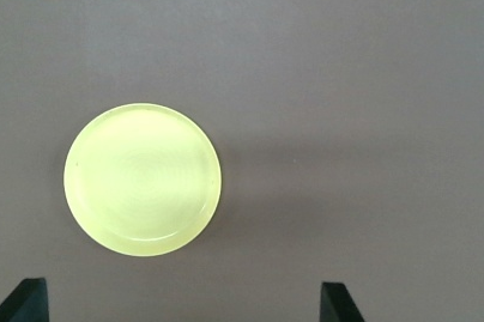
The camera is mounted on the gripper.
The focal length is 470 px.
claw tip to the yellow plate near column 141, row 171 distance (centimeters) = 41
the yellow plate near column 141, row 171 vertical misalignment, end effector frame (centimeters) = 5 down
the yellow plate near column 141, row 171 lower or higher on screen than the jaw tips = higher
